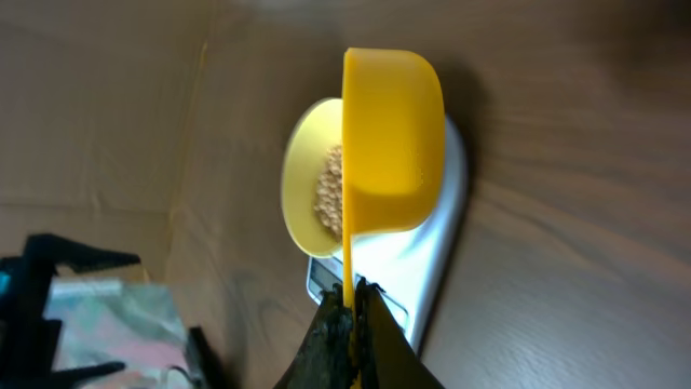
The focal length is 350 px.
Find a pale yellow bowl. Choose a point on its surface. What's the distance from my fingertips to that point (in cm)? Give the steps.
Where the fingertips would meet: at (341, 321), depth ≈ 9.5 cm
Pale yellow bowl: at (315, 136), depth ≈ 30.0 cm
Ahead = object depth - fingertip depth = 30.0 - 9.5 = 20.5 cm
Right of the fingertips ≈ -2.2 cm
Down from the fingertips ≈ -8.3 cm
Total distance = √(ahead² + right² + down²) = √(20.5² + (-2.2)² + (-8.3)²) = 22.2 cm
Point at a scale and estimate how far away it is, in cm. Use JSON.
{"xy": [400, 258], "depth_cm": 27.4}
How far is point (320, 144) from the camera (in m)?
0.305
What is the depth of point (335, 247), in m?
0.268
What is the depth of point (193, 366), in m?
0.628
